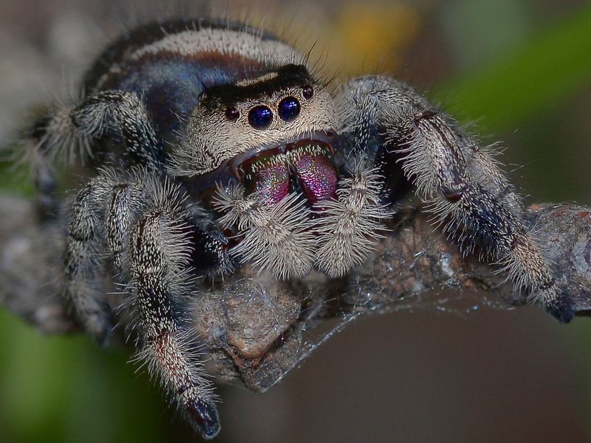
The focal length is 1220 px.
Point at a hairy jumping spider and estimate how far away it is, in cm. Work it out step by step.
Pixel: (251, 183)
Endpoints: (37, 183), (508, 183)
Apparent span = 508 - 37 = 471 px
Real span ≈ 1.3 cm
Depth = focal length · real span / apparent span = 1220 · 1.3 / 471 = 3.4 cm
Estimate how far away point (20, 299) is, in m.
0.035
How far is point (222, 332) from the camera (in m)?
0.031
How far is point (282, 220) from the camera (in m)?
0.033
